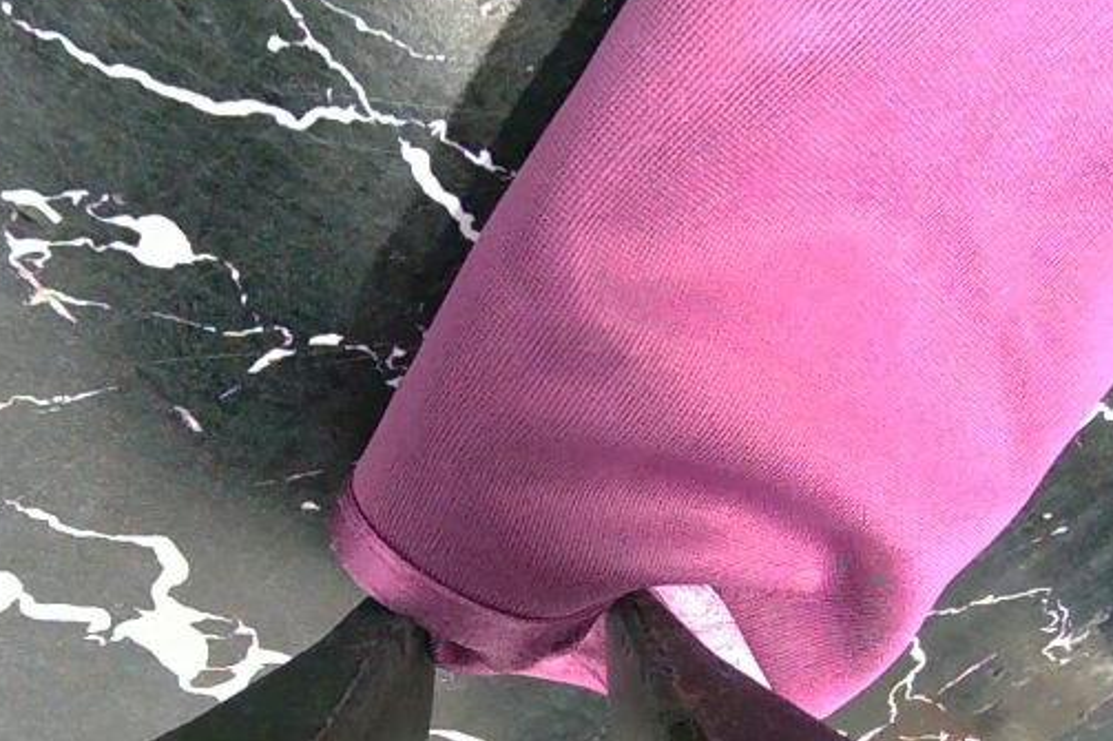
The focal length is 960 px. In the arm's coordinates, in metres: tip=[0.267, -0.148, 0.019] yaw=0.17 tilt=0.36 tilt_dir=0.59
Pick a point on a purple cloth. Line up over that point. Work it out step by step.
Purple cloth: pixel (917, 151)
Spot straight below the gripper: (516, 585)
Gap right in the image: about 0.037 m
Gap up in the image: about 0.073 m
Image right, in the arm's axes = (cos(yaw), sin(yaw)) = (cos(0.17), sin(0.17)) = (0.986, 0.169)
Image up, in the arm's axes = (-sin(yaw), cos(yaw)) = (-0.169, 0.986)
Move = gap right * image right + gap up * image up = 0.037 * (0.986, 0.169) + 0.073 * (-0.169, 0.986) = (0.024, 0.078) m
Target = tip + move = (0.267, -0.148) + (0.024, 0.078) = (0.291, -0.070) m
Distance to move = sqrt(0.024^2 + 0.078^2) = 0.082 m
Lined up already (within 0.02 m)? 0.082 >= 0.02, so no
